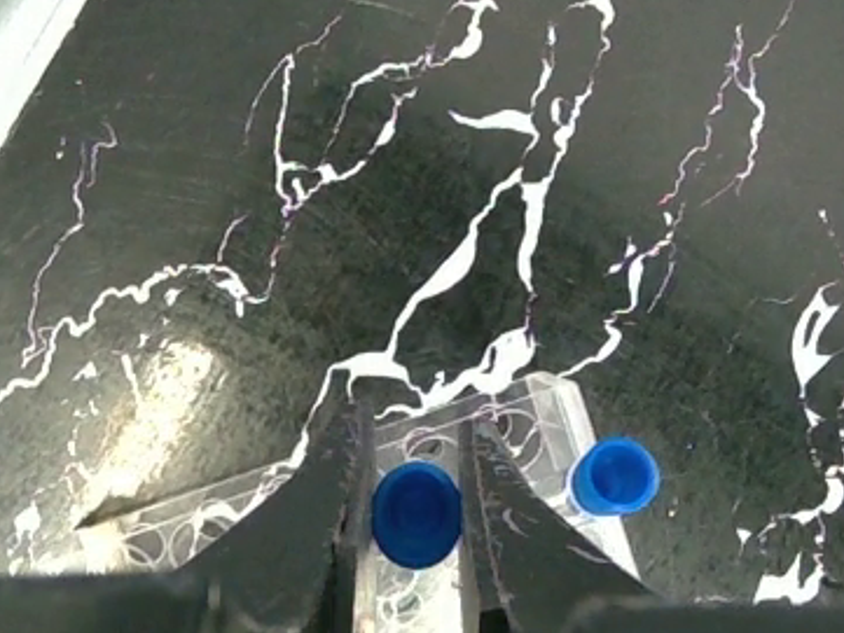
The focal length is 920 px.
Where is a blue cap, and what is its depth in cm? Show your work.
Pixel: (417, 498)
Edges: (416, 461), (416, 568)
Span in pixels = 568 − 461 = 107 px
True span ≈ 1.5 cm
Depth = focal length × true span ÷ span in pixels = 920 × 1.5 ÷ 107 = 12.9 cm
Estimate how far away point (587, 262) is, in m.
0.249
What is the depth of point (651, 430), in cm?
25.3
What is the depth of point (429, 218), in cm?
24.4
